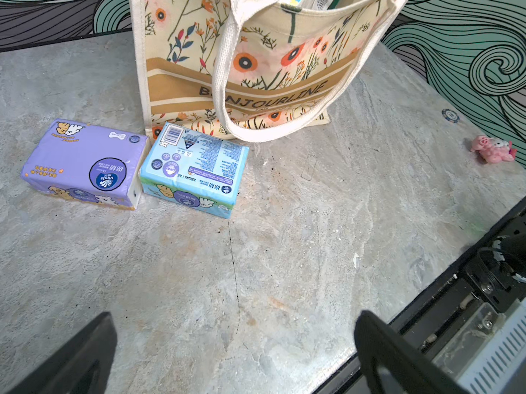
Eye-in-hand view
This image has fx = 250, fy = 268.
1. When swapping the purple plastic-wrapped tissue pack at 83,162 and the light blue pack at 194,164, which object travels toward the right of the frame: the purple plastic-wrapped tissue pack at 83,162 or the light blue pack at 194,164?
the purple plastic-wrapped tissue pack
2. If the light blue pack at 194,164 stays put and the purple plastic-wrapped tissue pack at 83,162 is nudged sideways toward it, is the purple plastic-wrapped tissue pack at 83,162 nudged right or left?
right
